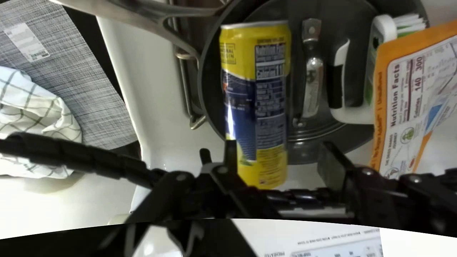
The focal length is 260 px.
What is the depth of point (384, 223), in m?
0.083
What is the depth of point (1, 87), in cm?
46.2
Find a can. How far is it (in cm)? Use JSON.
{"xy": [254, 43], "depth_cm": 17.9}
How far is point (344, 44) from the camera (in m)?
0.217
